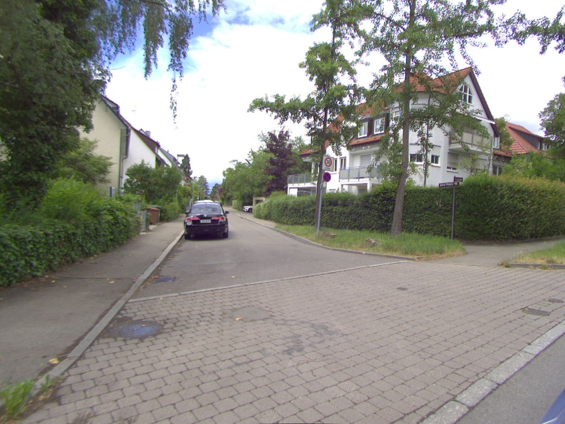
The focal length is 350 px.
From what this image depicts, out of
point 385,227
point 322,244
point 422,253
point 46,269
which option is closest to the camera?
point 46,269

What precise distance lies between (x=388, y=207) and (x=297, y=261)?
30.7ft

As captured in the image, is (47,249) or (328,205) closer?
(47,249)

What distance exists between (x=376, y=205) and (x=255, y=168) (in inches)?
1458

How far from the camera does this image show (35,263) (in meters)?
6.18

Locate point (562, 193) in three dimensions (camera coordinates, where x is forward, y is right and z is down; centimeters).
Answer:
(1588, 1322, -84)

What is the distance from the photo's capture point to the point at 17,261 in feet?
19.1

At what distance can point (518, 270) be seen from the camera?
8140 millimetres

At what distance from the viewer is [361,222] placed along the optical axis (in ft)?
61.3

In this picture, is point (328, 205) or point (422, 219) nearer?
point (422, 219)

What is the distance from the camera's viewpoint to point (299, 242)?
1404 cm

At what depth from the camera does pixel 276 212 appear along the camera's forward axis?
2643 centimetres

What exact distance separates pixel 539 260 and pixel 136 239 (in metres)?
12.8

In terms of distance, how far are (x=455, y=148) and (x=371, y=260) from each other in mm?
20857

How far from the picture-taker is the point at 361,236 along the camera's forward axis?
1187 cm

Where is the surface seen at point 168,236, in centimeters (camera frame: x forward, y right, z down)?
(1470, -465, 98)

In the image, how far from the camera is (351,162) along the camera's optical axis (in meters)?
30.9

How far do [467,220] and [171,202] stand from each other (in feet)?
66.9

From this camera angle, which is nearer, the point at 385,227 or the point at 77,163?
the point at 385,227

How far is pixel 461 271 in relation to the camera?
8075mm

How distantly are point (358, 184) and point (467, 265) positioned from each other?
20.9 meters

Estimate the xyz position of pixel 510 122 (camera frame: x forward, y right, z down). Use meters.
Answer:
(43.41, 29.25, -11.11)

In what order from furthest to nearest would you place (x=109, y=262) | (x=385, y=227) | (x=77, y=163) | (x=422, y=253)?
(x=77, y=163), (x=385, y=227), (x=422, y=253), (x=109, y=262)
